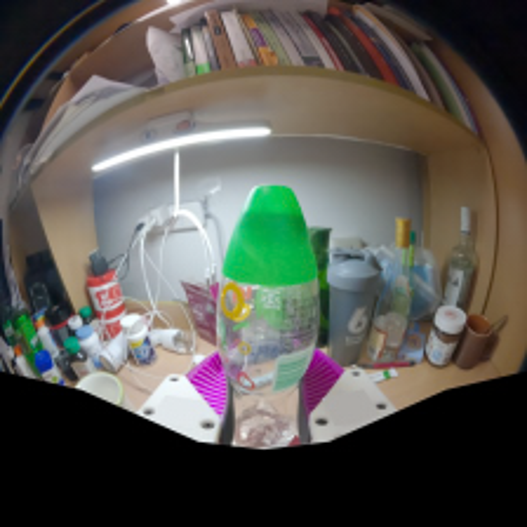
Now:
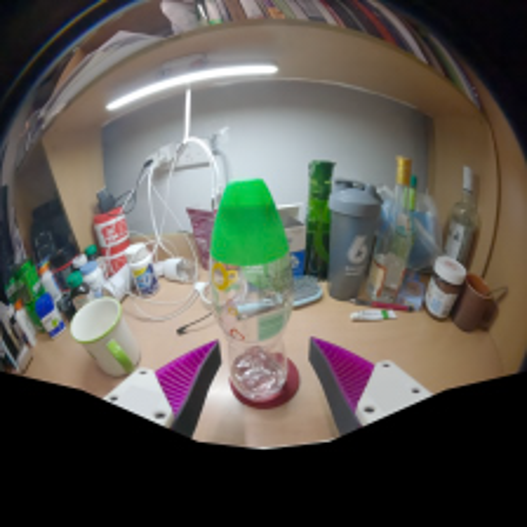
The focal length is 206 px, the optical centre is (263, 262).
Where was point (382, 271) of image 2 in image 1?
[382, 336]
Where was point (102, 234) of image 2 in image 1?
[96, 297]
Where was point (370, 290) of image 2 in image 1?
[371, 353]
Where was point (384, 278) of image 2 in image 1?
[385, 342]
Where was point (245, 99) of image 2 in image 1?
[236, 158]
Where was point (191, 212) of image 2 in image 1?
[186, 286]
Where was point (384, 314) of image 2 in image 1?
[386, 374]
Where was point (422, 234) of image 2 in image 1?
[421, 286]
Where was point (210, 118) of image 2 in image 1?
[201, 179]
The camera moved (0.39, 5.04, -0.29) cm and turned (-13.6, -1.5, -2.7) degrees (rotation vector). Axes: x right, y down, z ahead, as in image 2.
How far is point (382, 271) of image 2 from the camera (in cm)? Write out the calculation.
Match in image 1: (382, 336)
Lens distortion: too large to triangulate
Depth by eye ≈ 33.3 cm
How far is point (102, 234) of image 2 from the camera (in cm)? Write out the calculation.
Match in image 1: (96, 297)
Lens distortion: too large to triangulate
Depth by eye ≈ 40.0 cm
